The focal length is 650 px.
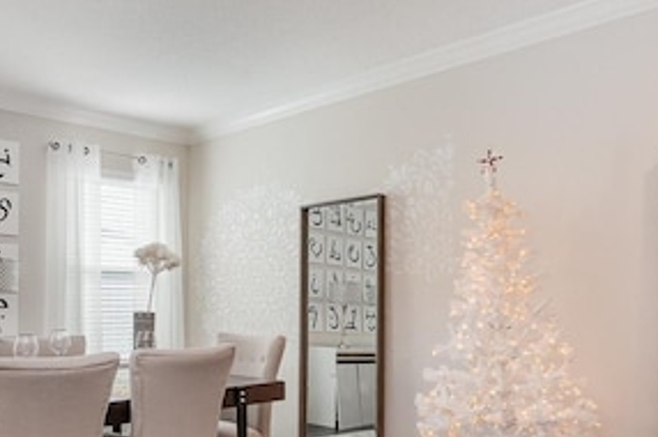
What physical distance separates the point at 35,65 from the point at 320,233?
231 cm

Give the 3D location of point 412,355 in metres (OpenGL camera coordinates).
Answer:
(0.51, -0.90, -4.41)

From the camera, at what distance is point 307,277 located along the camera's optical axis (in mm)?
5022

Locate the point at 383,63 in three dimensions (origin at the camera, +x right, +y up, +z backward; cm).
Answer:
(30, 99, -465)

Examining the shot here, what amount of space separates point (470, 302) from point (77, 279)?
9.53 feet

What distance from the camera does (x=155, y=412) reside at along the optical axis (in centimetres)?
258

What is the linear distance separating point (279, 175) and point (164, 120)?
1.17 metres

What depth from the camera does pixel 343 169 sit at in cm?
492

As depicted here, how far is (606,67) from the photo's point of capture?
3.97 meters

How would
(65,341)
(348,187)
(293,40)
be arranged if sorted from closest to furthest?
(65,341)
(293,40)
(348,187)

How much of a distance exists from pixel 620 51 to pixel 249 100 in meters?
2.42

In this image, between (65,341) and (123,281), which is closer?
(65,341)

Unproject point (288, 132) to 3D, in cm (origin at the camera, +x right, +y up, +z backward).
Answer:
(-35, 65, -529)

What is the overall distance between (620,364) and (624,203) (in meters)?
0.83

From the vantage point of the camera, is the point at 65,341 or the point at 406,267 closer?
the point at 65,341

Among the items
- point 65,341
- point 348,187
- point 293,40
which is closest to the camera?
point 65,341

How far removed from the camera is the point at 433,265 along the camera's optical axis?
4.39 meters

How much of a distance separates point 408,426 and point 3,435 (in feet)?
9.67

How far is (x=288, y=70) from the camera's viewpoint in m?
4.61

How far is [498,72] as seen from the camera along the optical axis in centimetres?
432

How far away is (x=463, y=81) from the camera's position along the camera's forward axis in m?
4.43

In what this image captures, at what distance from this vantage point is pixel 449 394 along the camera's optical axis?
3680 millimetres
